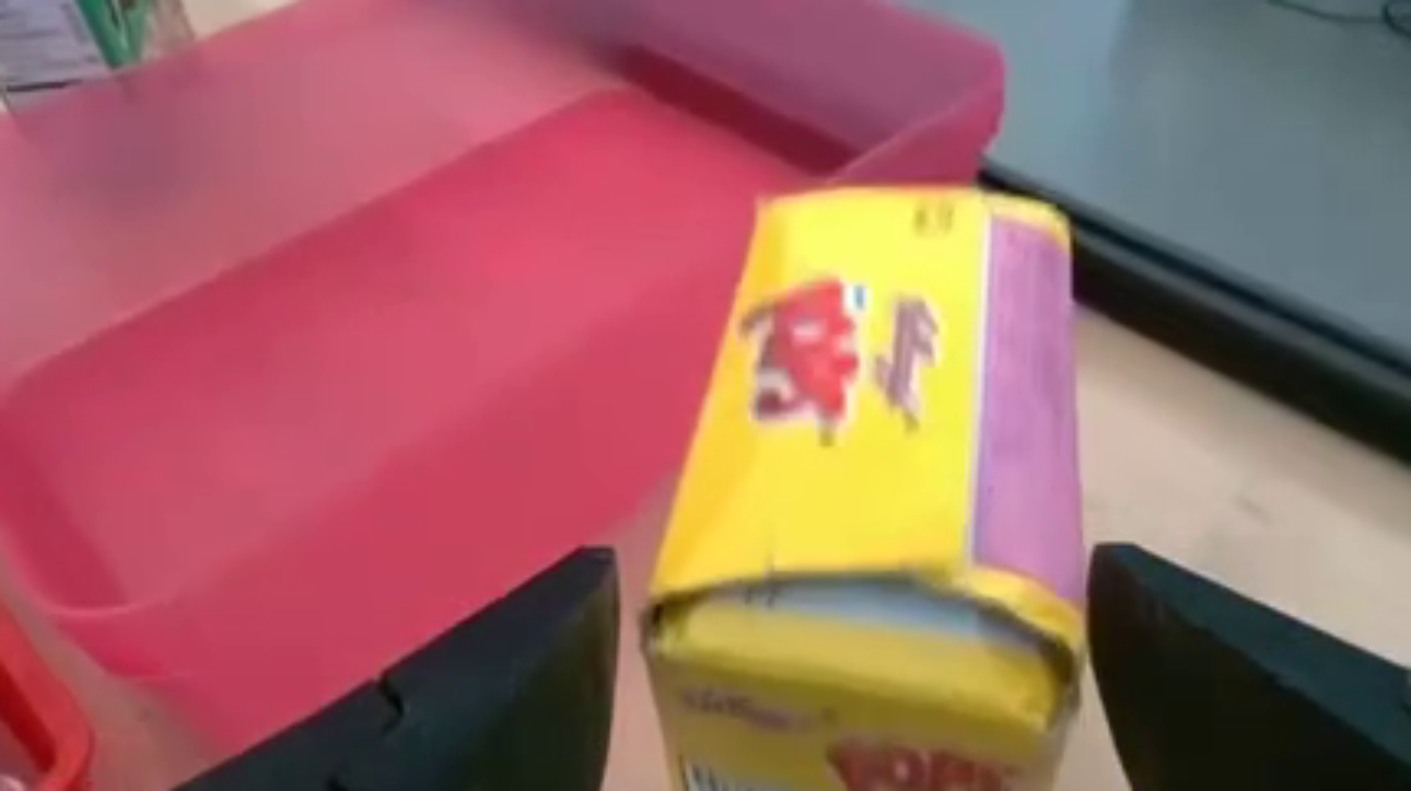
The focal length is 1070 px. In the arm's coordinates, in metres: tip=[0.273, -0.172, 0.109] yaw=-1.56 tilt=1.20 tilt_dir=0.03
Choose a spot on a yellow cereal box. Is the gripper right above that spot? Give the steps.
Yellow cereal box: pixel (881, 516)
Where the gripper would land: (852, 589)
Offset right in the image ~ 0.002 m
Offset up in the image ~ -0.004 m
Image right, in the arm's axes = (cos(yaw), sin(yaw)) = (cos(-1.56), sin(-1.56)) = (0.011, -1.000)
Image up, in the arm's axes = (-sin(yaw), cos(yaw)) = (1.000, 0.011)
Move = offset right * image right + offset up * image up = 0.002 * (0.011, -1.000) + (-0.004) * (1.000, 0.011) = (-0.004, -0.002) m
New position = tip + move = (0.273, -0.172) + (-0.004, -0.002) = (0.269, -0.174) m
Distance to move = sqrt((-0.004)**2 + (-0.002)**2) = 0.004 m
Lined up (within 0.02 m)? 0.004 < 0.02, so yes
